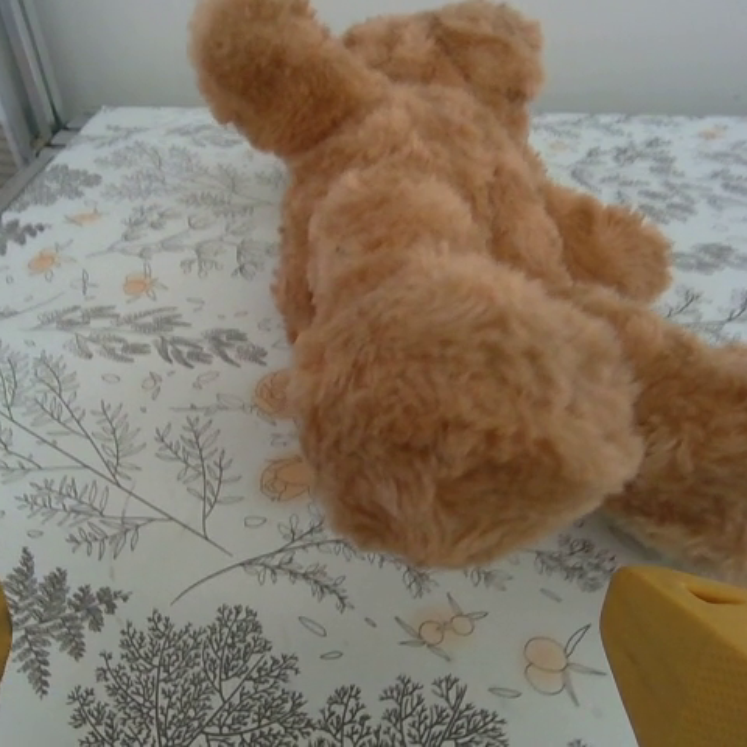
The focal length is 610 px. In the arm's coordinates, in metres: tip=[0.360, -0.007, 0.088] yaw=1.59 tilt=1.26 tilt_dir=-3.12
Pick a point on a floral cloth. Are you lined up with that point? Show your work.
Floral cloth: pixel (69, 428)
Going straight down, the gripper lands: below the image
Offset right in the image: about -0.091 m
Offset up in the image: about 0.111 m
Image right, in the arm's axes = (cos(yaw), sin(yaw)) = (cos(1.59), sin(1.59)) = (-0.019, 1.000)
Image up, in the arm's axes = (-sin(yaw), cos(yaw)) = (-1.000, -0.019)
Move = offset right * image right + offset up * image up = -0.091 * (-0.019, 1.000) + 0.111 * (-1.000, -0.019) = (-0.109, -0.093) m
Target = tip + move = (0.360, -0.007) + (-0.109, -0.093) = (0.251, -0.100) m
Distance to move = sqrt((-0.109)^2 + (-0.093)^2) = 0.143 m
Lined up (within 0.02 m)? 0.143 >= 0.02, so no
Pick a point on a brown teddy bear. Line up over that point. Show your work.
Brown teddy bear: pixel (494, 389)
Going straight down, the gripper lands: below the image
Offset right in the image: about 0.032 m
Offset up in the image: about 0.026 m
Image right, in the arm's axes = (cos(yaw), sin(yaw)) = (cos(1.59), sin(1.59)) = (-0.019, 1.000)
Image up, in the arm's axes = (-sin(yaw), cos(yaw)) = (-1.000, -0.019)
Move = offset right * image right + offset up * image up = 0.032 * (-0.019, 1.000) + 0.026 * (-1.000, -0.019) = (-0.027, 0.032) m
Target = tip + move = (0.360, -0.007) + (-0.027, 0.032) = (0.333, 0.025) m
Distance to move = sqrt((-0.027)^2 + 0.032^2) = 0.042 m
Lined up before the move (within 0.02 m)? 0.042 >= 0.02, so no
